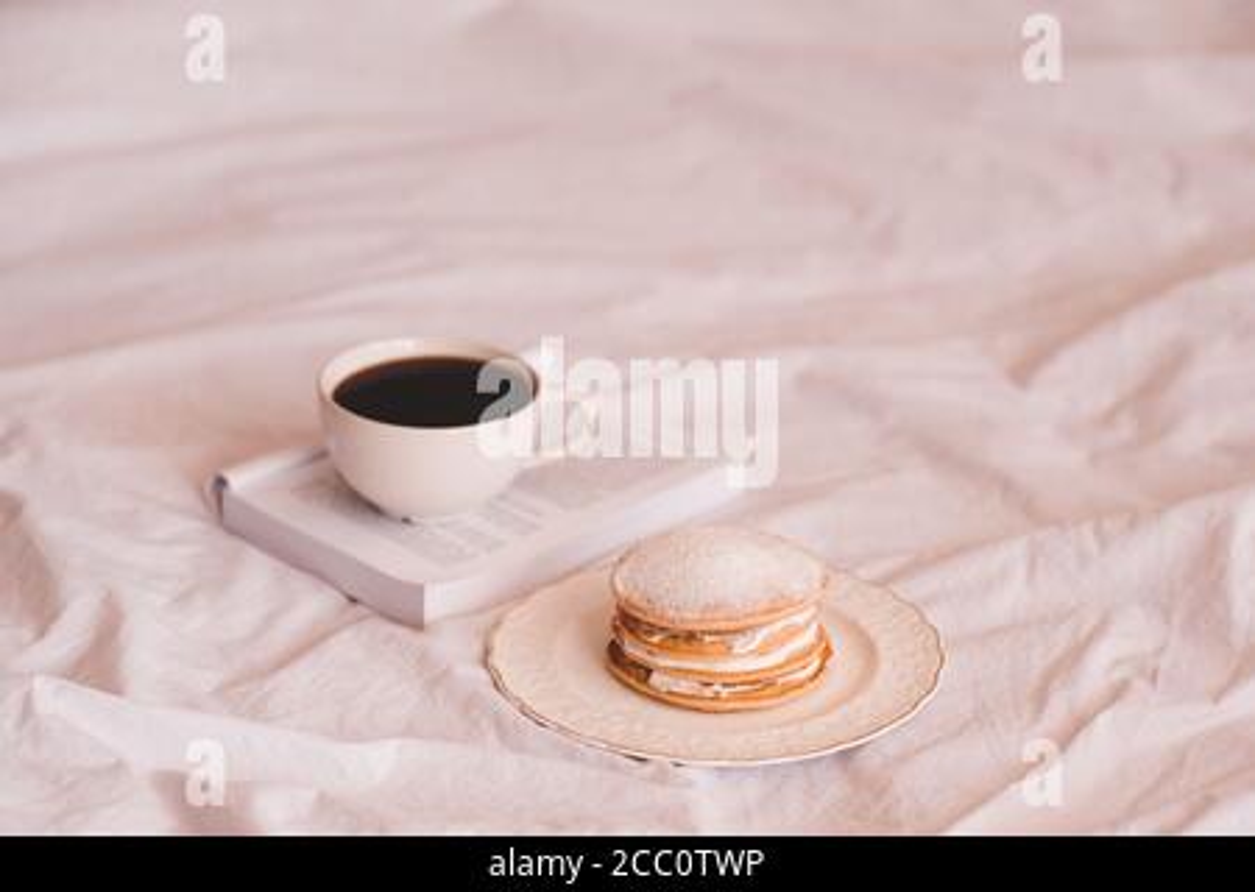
In the real world, the longest dimension of the white plate is about eighteen centimetres.
At its longest, the white book seen at [461, 544] measures roughly twenty-two centimetres.
In camera coordinates, the white book seen at [461, 544] has a depth of one hundred thirty-nine centimetres.
